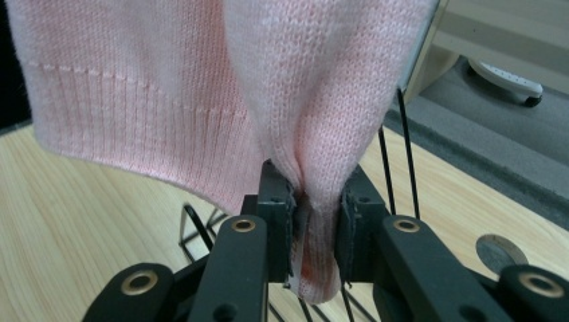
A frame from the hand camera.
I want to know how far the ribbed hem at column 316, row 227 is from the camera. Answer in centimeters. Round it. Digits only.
9

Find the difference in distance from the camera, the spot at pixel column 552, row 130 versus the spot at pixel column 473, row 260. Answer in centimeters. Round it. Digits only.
102

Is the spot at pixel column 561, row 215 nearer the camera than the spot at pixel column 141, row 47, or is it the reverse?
spot at pixel column 141, row 47

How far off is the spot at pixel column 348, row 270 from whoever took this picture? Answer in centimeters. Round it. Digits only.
8

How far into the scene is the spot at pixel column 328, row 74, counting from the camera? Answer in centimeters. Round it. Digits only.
8

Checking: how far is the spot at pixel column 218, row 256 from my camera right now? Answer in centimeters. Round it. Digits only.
6

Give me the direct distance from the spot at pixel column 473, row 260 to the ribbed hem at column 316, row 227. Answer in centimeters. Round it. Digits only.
29

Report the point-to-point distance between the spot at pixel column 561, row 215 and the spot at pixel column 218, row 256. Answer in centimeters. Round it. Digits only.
140

